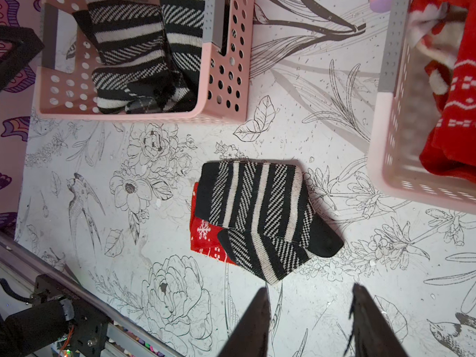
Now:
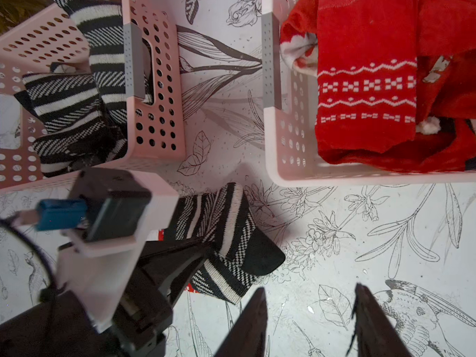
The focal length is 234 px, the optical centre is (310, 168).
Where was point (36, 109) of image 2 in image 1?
[97, 35]
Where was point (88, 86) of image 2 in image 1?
[152, 19]
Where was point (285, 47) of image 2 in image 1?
[415, 18]
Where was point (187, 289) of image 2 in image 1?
[226, 257]
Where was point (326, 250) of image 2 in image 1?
[390, 262]
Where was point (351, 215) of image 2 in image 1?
[430, 232]
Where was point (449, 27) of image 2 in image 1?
out of view
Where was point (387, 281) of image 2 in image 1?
[458, 315]
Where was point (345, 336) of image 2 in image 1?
hidden
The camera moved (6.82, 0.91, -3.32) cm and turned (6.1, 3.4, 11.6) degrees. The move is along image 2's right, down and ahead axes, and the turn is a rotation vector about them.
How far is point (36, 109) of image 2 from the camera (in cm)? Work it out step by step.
Same point in image 1: (97, 35)
Lens distortion: small, but non-square pixels can throw off triangulation
Depth by eye ~ 30.6 cm
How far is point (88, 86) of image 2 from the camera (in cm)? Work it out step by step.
Same point in image 1: (152, 19)
Lens distortion: small, but non-square pixels can throw off triangulation
Depth by eye ~ 32.4 cm
